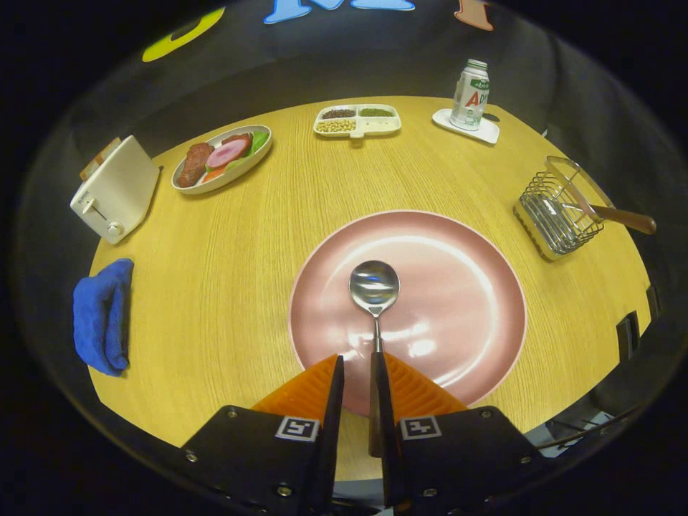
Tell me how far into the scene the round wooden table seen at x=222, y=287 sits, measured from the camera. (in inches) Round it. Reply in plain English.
From the viewpoint of this photo, the round wooden table seen at x=222, y=287 is 9 inches away.

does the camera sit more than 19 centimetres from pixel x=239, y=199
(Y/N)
Y

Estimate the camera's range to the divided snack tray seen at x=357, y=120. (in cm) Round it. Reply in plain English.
The depth of the divided snack tray seen at x=357, y=120 is 37 centimetres.

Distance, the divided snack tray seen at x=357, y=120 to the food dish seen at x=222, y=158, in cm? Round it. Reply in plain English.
The distance from the divided snack tray seen at x=357, y=120 to the food dish seen at x=222, y=158 is 25 centimetres.

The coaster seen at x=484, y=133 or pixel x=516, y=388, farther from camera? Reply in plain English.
In terms of distance to the camera, between the coaster seen at x=484, y=133 and pixel x=516, y=388 the larger belongs to the coaster seen at x=484, y=133.

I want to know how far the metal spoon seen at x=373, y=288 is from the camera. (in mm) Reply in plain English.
The metal spoon seen at x=373, y=288 appears at a camera distance of 188 millimetres.

